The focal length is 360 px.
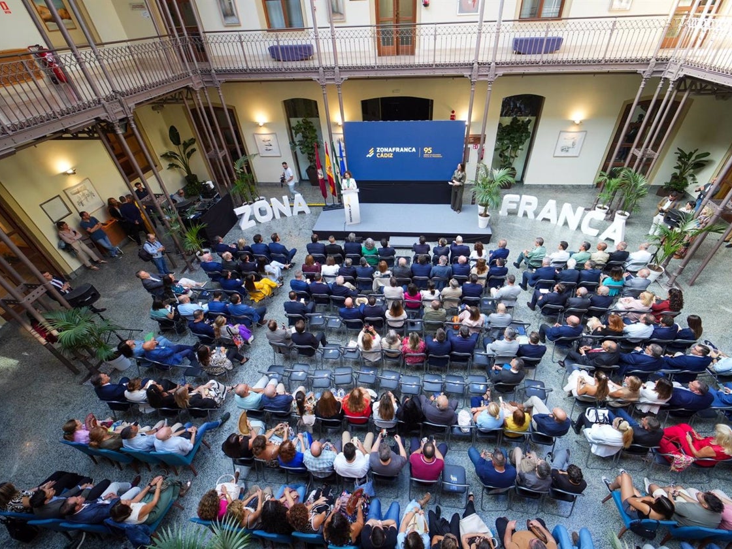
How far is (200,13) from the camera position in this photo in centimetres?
1133

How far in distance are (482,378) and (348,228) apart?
6246 millimetres

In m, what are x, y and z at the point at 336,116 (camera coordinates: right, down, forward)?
(-1.01, -5.51, 12.53)

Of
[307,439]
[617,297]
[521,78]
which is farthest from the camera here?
[521,78]

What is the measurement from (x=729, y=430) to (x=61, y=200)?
13965 mm

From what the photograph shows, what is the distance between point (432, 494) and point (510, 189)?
1088 cm

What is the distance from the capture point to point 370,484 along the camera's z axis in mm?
4488

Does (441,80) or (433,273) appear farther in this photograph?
(441,80)

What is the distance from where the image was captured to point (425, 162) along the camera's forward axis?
433 inches

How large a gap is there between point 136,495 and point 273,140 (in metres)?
11.5

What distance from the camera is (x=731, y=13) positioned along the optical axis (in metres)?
8.92

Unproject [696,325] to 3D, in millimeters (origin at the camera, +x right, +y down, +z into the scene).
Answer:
(5177, 793, 5593)

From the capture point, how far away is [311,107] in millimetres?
12706

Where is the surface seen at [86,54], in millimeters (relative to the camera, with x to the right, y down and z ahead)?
(-5716, -4500, 7371)

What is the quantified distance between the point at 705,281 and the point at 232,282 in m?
10.5

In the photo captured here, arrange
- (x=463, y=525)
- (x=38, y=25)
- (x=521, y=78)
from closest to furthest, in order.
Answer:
(x=463, y=525) → (x=38, y=25) → (x=521, y=78)

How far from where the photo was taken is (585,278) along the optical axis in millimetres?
7054

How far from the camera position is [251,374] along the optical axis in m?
6.58

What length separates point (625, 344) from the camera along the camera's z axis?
6011 mm

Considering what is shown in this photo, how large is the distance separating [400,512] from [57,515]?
4074mm

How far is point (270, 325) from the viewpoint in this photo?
602 cm

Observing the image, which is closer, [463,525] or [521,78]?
[463,525]

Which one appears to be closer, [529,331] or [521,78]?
[529,331]
